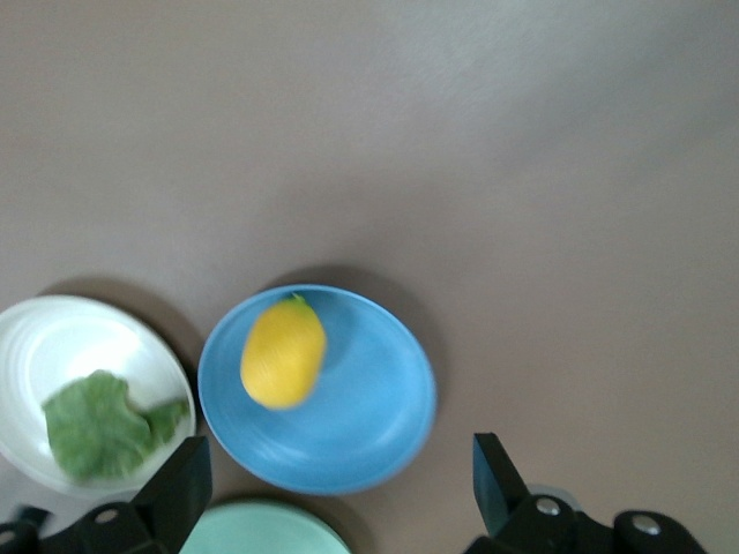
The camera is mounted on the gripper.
depth of the spot at pixel [649, 157]: 0.334 m.
depth reading for the spot at pixel [603, 226]: 0.351 m.
distance from camera to the spot at pixel [471, 307]: 0.379 m.
farther-by the spot at pixel [625, 499] vs the spot at pixel [201, 23]: 0.096 m.
the spot at pixel [461, 321] z distance from camera: 0.383 m.
distance camera to the spot at pixel [512, 269]: 0.367 m.
measured distance the spot at pixel [471, 307] to the spot at pixel [461, 321]: 0.015 m.
